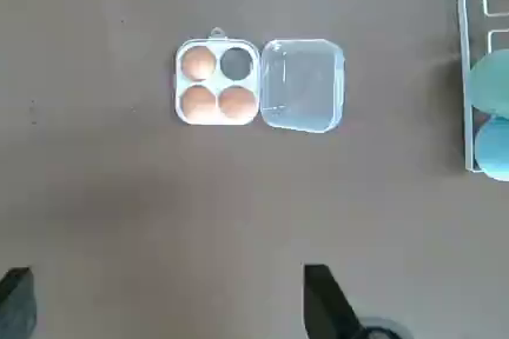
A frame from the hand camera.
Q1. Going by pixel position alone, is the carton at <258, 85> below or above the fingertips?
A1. Above.

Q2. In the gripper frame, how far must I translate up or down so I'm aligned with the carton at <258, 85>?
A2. Up 3.7 centimeters.

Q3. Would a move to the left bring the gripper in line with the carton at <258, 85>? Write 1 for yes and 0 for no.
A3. 0

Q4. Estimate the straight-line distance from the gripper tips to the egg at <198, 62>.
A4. About 40.6 centimeters.

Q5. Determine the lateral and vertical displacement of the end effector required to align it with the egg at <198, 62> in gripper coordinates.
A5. Right 0.7 centimeters / up 6.4 centimeters.

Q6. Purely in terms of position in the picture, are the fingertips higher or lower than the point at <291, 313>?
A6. Higher.

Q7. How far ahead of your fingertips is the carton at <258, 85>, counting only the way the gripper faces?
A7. About 40.8 centimeters.

